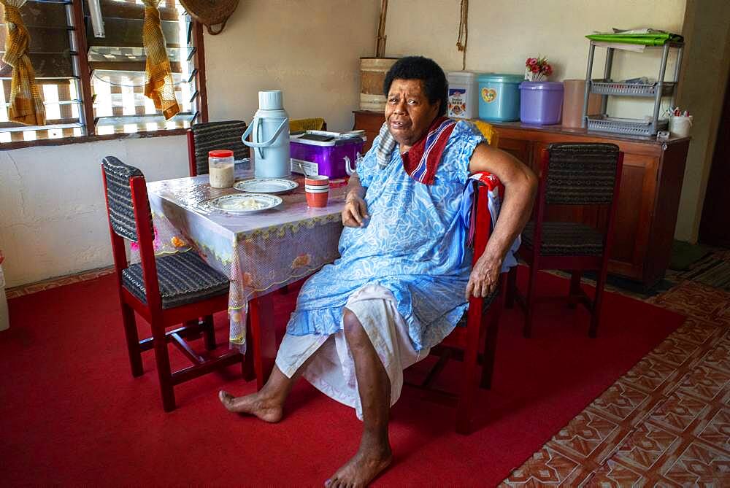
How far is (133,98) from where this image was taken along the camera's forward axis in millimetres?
3438

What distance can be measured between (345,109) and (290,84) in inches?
23.1

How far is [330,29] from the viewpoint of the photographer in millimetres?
4301

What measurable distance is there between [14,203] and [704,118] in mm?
4369

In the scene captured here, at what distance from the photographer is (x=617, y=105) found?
354 centimetres

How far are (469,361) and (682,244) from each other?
301 cm

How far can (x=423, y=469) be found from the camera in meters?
1.81

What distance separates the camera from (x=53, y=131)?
3146 millimetres

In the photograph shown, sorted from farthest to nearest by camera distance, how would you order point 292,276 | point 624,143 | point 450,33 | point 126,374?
point 450,33 → point 624,143 → point 126,374 → point 292,276

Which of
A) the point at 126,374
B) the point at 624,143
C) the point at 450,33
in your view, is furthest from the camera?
the point at 450,33

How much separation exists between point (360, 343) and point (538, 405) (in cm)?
86

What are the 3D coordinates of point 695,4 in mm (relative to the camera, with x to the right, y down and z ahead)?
(1921, -1397, 3318)

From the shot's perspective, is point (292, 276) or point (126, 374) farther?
point (126, 374)

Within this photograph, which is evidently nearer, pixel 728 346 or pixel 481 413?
pixel 481 413

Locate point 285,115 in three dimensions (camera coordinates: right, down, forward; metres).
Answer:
(-0.32, -0.51, 2.25)

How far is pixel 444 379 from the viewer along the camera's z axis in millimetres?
2336

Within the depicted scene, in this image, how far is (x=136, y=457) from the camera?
184cm

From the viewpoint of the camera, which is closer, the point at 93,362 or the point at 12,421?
the point at 12,421

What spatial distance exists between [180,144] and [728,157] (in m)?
3.77

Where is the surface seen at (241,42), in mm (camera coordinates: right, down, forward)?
(-821, -1337, 3787)

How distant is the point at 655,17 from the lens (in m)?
3.31

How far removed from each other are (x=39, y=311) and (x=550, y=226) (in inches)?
103

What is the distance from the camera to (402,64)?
6.23 ft
